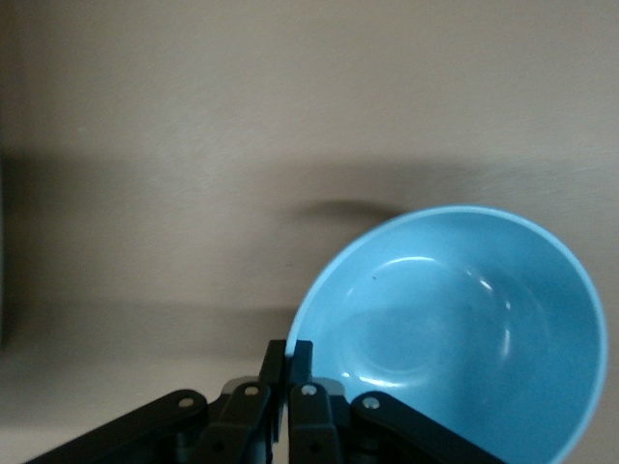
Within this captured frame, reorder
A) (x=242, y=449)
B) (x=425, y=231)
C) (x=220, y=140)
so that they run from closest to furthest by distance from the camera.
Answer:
1. (x=242, y=449)
2. (x=425, y=231)
3. (x=220, y=140)

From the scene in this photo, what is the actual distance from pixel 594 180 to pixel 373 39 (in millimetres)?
137

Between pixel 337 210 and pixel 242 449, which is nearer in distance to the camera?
pixel 242 449

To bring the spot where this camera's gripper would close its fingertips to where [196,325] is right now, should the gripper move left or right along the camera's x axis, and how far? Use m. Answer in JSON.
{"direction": "left", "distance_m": 0.052}

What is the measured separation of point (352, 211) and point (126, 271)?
0.405ft

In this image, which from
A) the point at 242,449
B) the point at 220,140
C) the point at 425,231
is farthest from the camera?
the point at 220,140

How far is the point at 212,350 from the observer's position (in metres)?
0.205

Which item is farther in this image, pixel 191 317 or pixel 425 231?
pixel 191 317

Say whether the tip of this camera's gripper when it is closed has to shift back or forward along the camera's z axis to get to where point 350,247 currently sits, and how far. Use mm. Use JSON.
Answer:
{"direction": "back", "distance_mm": 18}

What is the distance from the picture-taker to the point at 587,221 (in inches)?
7.84

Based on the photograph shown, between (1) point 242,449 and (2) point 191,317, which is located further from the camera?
(2) point 191,317

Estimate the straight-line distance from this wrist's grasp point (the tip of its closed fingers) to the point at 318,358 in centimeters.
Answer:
2.2

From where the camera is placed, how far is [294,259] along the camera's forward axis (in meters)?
0.198

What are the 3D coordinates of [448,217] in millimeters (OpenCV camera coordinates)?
(57, -8, 156)

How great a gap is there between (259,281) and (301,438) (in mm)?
117

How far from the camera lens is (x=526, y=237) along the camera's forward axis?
0.148 m

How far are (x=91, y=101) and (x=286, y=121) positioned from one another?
0.097 meters

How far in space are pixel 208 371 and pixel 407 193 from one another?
0.476 ft

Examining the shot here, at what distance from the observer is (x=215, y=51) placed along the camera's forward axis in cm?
18.2

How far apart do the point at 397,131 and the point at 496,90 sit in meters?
0.054

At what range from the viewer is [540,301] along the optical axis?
6.41 inches

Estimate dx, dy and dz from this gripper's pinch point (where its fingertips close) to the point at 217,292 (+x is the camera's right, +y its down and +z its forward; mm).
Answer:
(-41, -32, 36)

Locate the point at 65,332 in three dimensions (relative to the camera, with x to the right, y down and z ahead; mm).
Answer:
(-134, 52, 202)

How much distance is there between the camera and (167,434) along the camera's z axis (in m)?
0.100

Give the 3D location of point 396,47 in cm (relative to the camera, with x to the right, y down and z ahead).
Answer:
(4.1, -9.3, 18.4)

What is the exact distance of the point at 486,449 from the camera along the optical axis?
6.56 inches

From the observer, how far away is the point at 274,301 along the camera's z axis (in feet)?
0.662
